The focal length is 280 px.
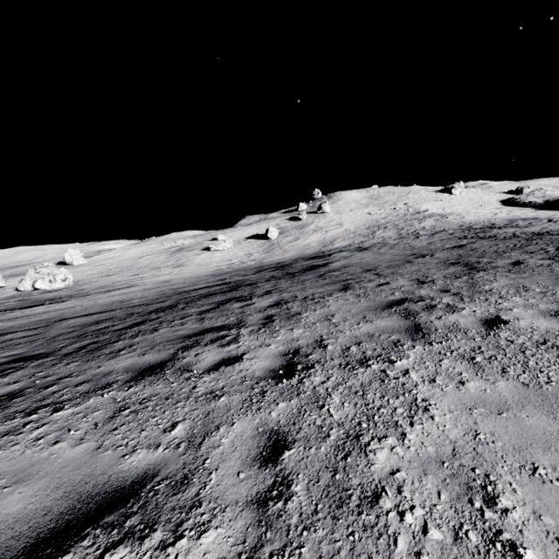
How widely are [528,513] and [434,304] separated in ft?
14.4

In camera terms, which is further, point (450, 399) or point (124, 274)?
point (124, 274)

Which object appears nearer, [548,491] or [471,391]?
[548,491]

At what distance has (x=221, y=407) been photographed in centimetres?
302

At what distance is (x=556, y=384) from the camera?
2660 millimetres

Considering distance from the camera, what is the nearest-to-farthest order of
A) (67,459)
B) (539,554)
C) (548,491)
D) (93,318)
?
(539,554), (548,491), (67,459), (93,318)

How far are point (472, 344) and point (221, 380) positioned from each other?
3318mm

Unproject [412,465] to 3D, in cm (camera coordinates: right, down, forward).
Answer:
(95, 132, 199)

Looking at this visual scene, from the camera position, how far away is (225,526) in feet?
5.68

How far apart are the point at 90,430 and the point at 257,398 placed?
1.75 m

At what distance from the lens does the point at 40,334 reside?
862 cm

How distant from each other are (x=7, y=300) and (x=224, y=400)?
3318 cm

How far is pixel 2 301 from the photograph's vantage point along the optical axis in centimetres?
2548

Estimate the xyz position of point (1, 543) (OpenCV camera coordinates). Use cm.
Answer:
(-179, 170, 179)

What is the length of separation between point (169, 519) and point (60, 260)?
2498 inches

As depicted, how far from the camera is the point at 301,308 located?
677 centimetres

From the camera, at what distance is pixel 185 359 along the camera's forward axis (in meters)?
4.50

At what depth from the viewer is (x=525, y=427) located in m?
2.20

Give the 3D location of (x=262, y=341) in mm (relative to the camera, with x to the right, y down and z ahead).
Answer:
(-295, 1081, 4836)

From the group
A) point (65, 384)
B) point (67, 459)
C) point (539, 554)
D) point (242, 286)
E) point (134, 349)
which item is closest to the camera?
point (539, 554)

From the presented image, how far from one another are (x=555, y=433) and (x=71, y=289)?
35.4 m

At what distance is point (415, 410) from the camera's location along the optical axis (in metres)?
2.56

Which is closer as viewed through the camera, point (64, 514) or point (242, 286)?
point (64, 514)
